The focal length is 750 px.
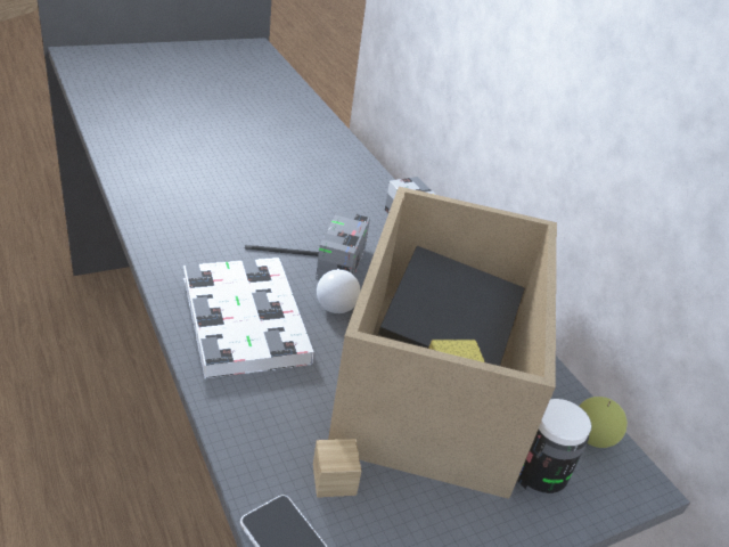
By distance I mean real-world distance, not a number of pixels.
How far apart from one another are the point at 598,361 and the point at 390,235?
2.595ft

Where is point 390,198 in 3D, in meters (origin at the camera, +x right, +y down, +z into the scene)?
(0.053, -0.153, 1.531)

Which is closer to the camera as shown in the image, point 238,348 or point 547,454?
point 547,454

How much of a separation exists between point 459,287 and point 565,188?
604 millimetres

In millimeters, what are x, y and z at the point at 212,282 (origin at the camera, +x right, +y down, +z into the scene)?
(-256, 14, 1259)

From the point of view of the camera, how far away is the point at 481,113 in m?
1.90

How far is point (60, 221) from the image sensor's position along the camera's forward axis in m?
2.65

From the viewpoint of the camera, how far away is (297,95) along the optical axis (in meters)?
1.95

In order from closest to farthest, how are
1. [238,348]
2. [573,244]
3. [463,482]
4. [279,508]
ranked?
[279,508] → [463,482] → [238,348] → [573,244]

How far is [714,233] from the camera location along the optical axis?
133.5cm

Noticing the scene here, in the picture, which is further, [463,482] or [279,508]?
[463,482]

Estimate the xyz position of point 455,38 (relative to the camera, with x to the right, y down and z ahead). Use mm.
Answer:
(236, -612, 1940)

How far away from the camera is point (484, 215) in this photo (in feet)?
3.92

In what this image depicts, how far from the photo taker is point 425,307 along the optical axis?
1154 millimetres

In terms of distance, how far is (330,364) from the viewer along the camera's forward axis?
3.877 ft

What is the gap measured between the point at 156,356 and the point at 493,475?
4.709ft

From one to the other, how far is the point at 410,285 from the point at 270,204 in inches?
18.28

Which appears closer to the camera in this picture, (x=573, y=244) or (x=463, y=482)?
(x=463, y=482)

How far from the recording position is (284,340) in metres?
1.17

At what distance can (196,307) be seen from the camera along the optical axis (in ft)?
3.95

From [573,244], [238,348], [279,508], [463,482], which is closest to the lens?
[279,508]

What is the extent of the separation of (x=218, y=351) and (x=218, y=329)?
48 mm

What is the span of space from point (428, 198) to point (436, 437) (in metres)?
0.40
